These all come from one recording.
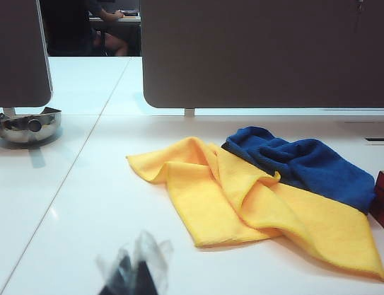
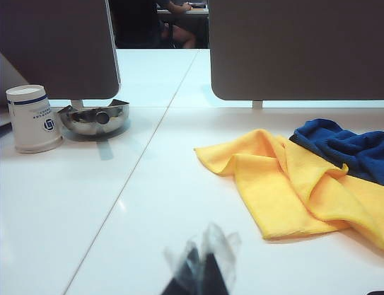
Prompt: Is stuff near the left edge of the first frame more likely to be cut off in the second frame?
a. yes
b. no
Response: b

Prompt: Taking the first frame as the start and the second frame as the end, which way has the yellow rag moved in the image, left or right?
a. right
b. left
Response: a

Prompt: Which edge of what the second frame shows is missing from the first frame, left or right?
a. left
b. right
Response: a

